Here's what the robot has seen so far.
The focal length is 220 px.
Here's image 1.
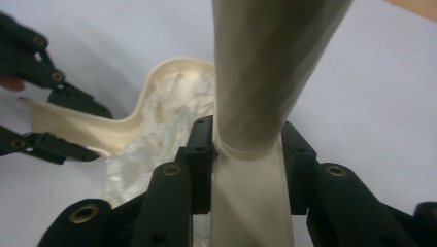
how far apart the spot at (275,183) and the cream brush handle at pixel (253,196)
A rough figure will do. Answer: about 9 millimeters
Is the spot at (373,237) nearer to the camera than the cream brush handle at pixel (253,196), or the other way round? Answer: the spot at (373,237)
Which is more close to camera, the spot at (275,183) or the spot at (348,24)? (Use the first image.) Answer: the spot at (275,183)
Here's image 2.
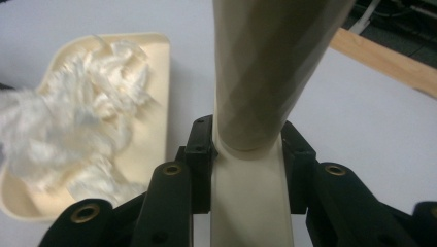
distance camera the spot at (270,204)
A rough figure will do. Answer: about 73 millimeters
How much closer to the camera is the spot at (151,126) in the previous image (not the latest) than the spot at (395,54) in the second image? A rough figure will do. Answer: 178 millimeters
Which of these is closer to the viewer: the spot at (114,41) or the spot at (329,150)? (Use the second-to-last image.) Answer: the spot at (329,150)
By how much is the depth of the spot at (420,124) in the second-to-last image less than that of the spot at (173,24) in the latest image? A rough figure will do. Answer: 120 millimeters
